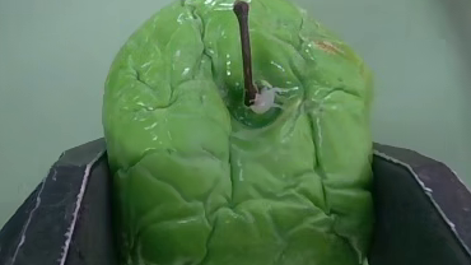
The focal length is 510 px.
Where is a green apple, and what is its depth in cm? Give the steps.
Location: (236, 110)
Edges: (112, 171), (371, 171)
Apparent size = 371 - 112 = 259 px
Real size: about 4.3 cm
Depth = focal length * real size / apparent size = 510 * 4.3 / 259 = 8.5 cm
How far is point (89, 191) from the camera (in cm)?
7.5
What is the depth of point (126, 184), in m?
0.082
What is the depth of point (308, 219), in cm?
7.9
